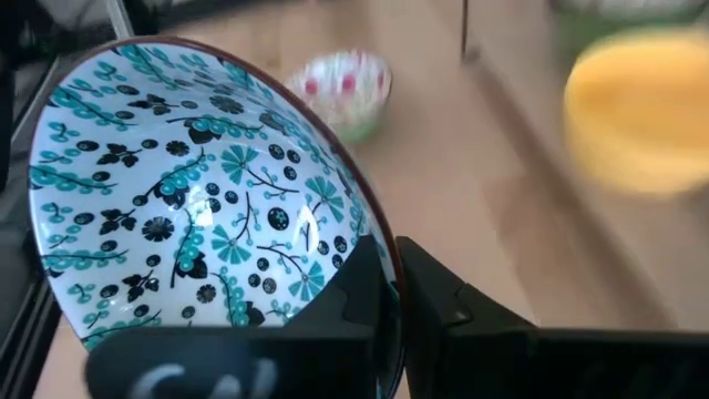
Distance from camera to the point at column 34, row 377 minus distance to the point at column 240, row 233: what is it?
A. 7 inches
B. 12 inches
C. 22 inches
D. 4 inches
A.
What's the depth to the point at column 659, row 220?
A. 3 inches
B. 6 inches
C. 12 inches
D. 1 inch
C.
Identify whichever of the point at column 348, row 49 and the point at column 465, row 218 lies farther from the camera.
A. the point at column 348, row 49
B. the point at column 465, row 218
A.
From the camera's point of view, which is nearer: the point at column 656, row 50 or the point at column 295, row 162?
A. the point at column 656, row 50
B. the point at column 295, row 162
B.
